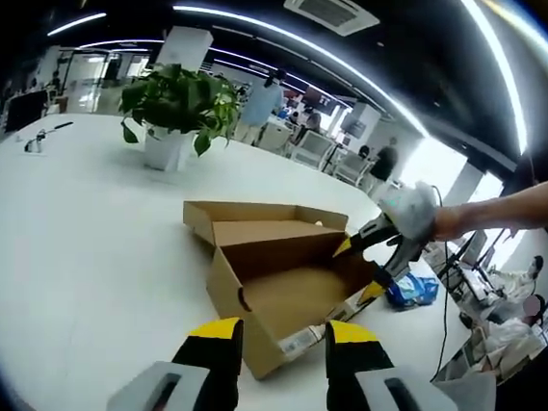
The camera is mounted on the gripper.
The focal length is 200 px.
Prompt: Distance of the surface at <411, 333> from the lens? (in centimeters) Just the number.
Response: 32.9

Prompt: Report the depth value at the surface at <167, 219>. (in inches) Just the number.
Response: 14.2

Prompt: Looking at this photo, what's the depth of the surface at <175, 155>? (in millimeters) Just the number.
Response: 498

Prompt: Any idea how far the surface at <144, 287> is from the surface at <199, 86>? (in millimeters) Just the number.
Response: 405

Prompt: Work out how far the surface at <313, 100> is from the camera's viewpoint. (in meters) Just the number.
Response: 2.911

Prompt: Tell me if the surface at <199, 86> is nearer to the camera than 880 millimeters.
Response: yes

